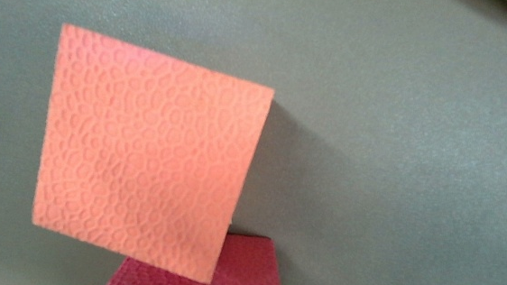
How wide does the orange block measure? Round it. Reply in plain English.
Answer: Edge to edge, the orange block spans 2 inches.
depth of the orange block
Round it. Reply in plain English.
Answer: The orange block is at a depth of 4 inches.
